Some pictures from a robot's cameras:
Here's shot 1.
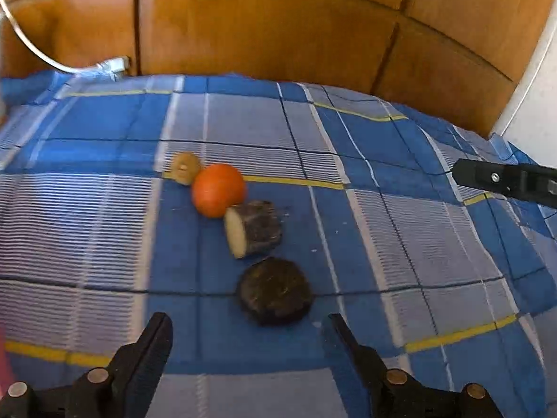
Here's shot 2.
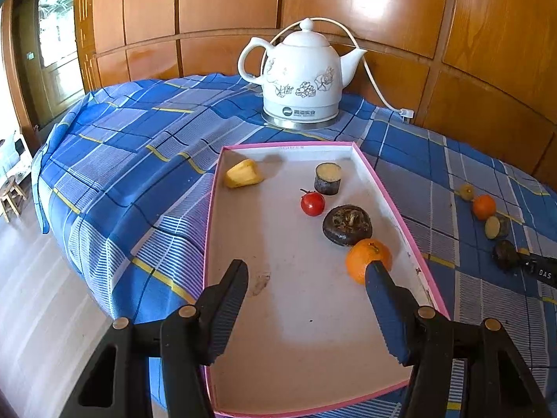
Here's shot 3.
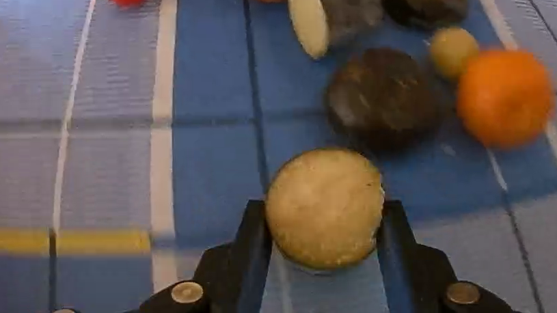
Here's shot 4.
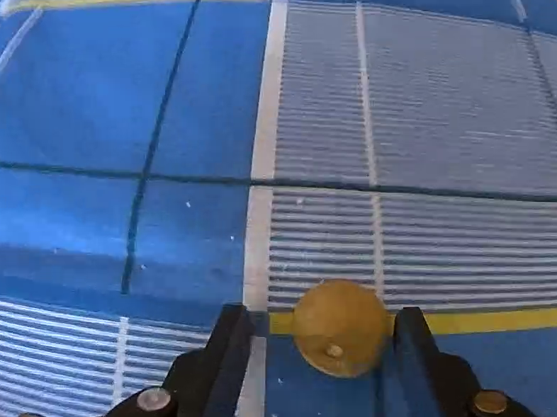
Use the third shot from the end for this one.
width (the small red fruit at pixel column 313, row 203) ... 1 inch
